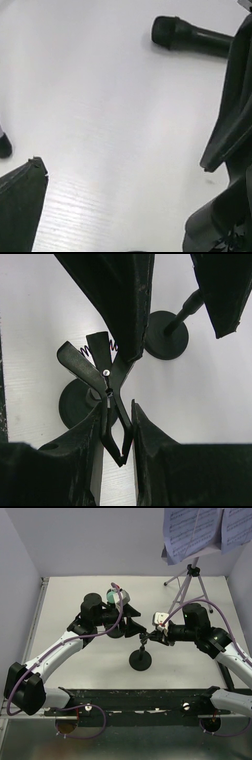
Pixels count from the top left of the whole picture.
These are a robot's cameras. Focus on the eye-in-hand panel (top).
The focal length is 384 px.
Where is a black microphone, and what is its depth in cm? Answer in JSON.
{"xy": [190, 35], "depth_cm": 57.0}
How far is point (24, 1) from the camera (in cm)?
58.3
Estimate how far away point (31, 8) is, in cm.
57.9
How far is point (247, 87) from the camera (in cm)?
18.4
